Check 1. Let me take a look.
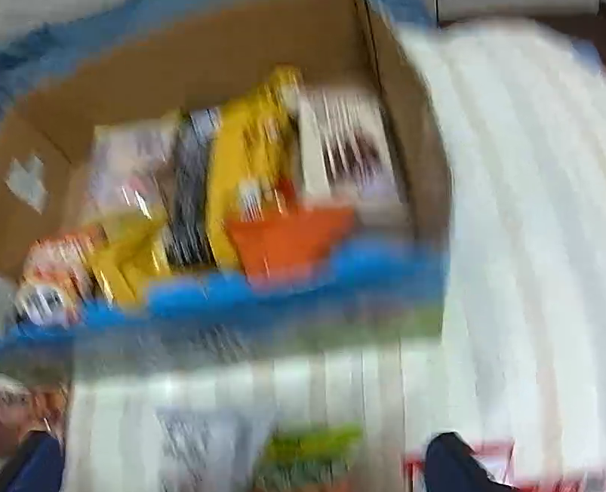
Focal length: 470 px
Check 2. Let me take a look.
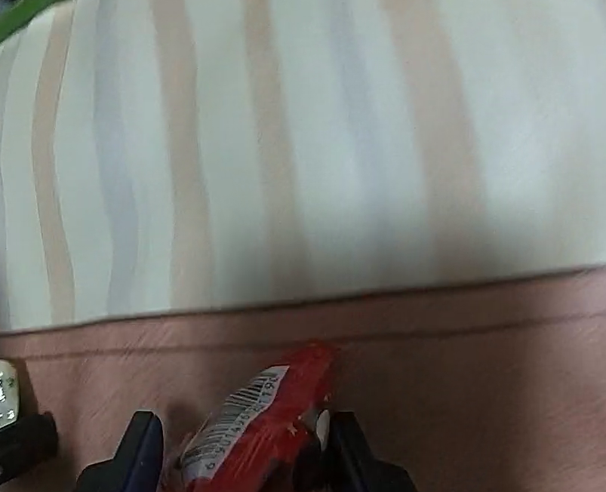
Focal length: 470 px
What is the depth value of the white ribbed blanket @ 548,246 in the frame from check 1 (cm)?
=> The camera is separated from the white ribbed blanket @ 548,246 in the frame from check 1 by 28.3 centimeters.
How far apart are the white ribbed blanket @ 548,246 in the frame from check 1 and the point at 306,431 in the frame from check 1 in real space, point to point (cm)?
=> The distance separating the white ribbed blanket @ 548,246 in the frame from check 1 and the point at 306,431 in the frame from check 1 is roughly 20.0 centimeters.
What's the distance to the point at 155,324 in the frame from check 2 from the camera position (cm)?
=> Along the camera's viewing axis, the point at 155,324 in the frame from check 2 is 13.5 centimeters out.
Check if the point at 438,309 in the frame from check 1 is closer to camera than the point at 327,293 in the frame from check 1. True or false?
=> False.
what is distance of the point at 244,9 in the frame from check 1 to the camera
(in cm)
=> Along the camera's viewing axis, the point at 244,9 in the frame from check 1 is 33.7 centimeters out.
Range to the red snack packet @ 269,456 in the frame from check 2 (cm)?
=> In camera coordinates, the red snack packet @ 269,456 in the frame from check 2 has a depth of 8.9 centimeters.
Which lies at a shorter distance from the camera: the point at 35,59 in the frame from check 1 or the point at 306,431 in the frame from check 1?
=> Between the point at 35,59 in the frame from check 1 and the point at 306,431 in the frame from check 1, the lens is nearest to the point at 306,431 in the frame from check 1.
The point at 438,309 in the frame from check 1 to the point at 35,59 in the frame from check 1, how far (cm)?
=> The segment joining the point at 438,309 in the frame from check 1 and the point at 35,59 in the frame from check 1 has a length of 156.7 centimeters.
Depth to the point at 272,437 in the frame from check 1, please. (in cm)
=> The distance between the lens and the point at 272,437 in the frame from check 1 is 27.5 centimeters.
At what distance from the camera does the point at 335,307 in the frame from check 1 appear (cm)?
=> Relative to the camera, the point at 335,307 in the frame from check 1 sits at a depth of 22.3 centimeters.
